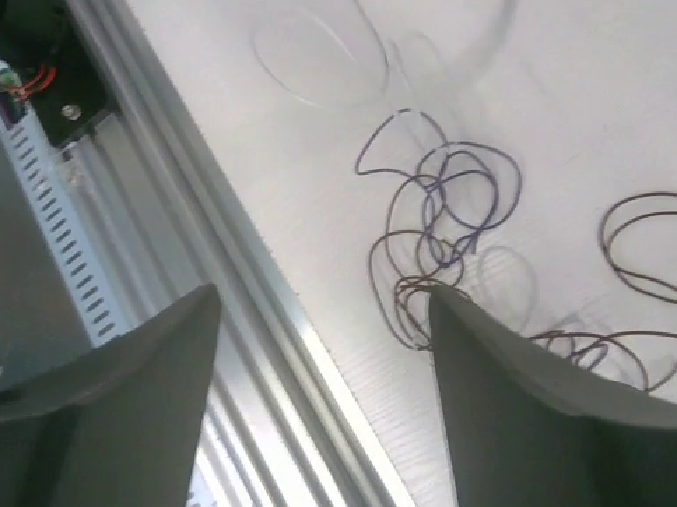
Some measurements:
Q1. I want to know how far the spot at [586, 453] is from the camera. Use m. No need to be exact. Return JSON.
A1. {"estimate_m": 0.06}

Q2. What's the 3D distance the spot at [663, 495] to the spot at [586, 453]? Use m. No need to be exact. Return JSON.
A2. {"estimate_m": 0.01}

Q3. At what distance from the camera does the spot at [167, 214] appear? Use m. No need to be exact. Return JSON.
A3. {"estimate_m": 0.42}

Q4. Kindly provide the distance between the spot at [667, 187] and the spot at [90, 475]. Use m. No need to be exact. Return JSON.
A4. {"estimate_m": 0.35}

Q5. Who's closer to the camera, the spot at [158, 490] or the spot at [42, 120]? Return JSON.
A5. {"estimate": "spot at [158, 490]"}

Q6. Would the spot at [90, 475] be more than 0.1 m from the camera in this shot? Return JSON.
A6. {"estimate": false}

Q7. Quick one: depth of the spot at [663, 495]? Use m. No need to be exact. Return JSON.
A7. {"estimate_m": 0.05}

